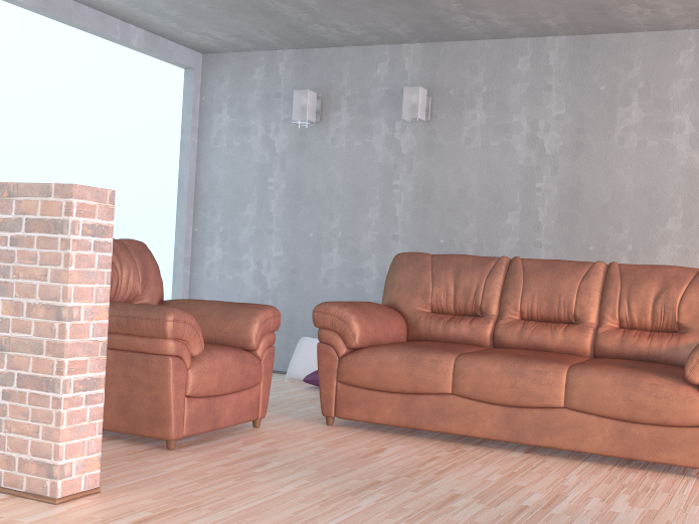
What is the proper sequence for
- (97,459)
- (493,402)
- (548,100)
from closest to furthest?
(97,459) < (493,402) < (548,100)

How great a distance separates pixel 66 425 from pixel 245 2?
11.5 feet

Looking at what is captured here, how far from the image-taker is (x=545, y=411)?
13.6ft

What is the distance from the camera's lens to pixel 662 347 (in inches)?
177

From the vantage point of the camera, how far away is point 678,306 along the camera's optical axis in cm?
457

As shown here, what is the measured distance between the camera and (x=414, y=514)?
3057mm

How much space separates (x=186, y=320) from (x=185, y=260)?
3.36 meters

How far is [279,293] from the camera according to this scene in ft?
22.5

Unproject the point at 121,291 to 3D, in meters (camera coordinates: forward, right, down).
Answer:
(4.50, -1.14, 0.15)

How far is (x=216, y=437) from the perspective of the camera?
4.23 meters

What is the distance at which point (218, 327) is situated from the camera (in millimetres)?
4472

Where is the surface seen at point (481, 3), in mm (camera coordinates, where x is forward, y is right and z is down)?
(5374, 791, -1548)

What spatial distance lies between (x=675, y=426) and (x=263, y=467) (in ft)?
6.00

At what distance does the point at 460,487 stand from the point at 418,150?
11.0 ft

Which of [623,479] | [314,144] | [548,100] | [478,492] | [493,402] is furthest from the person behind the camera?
[314,144]

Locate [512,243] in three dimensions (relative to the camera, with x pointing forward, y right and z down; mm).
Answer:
(6043, 1110, -123)

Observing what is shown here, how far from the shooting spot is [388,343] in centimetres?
487

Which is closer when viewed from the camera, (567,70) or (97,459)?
(97,459)

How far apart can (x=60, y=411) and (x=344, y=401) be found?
6.30 ft

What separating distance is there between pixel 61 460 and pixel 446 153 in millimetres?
3953

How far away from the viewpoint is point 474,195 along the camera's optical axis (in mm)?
6177

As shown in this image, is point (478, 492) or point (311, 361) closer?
point (478, 492)

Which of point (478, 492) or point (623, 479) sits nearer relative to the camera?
point (478, 492)
